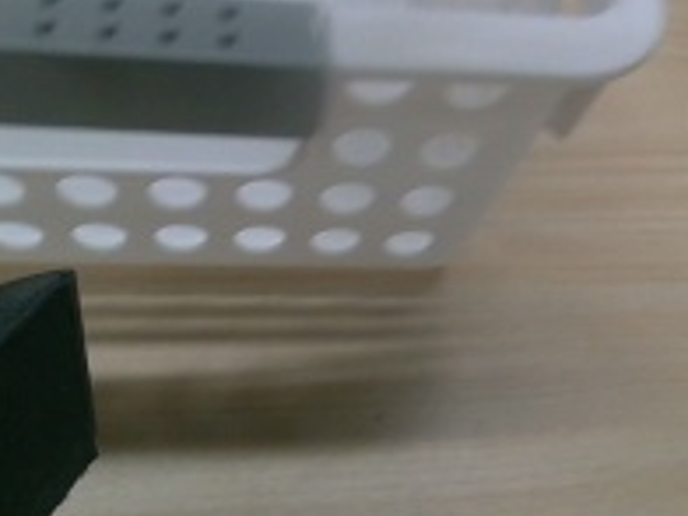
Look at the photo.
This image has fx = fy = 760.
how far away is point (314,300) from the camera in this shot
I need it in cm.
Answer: The camera sees point (314,300) at a depth of 15.4 cm.
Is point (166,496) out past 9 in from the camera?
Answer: no
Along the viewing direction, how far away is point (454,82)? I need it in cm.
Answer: The camera is separated from point (454,82) by 8.9 cm.
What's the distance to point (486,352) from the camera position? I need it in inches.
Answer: The range from the camera to point (486,352) is 6.1 in.
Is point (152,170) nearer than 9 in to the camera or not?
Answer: yes
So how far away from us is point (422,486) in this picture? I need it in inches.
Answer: Point (422,486) lies at roughly 5.4 in from the camera.
